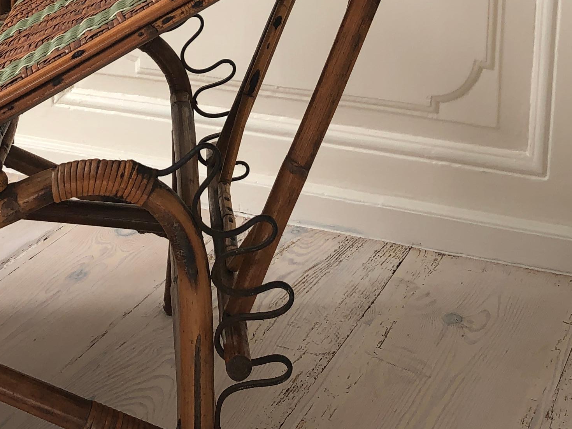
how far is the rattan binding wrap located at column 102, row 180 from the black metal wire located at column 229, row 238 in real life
Roughly 0.19 meters.
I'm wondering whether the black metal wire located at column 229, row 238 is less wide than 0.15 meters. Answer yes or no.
Yes.
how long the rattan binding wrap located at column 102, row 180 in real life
Roughly 0.09 meters.
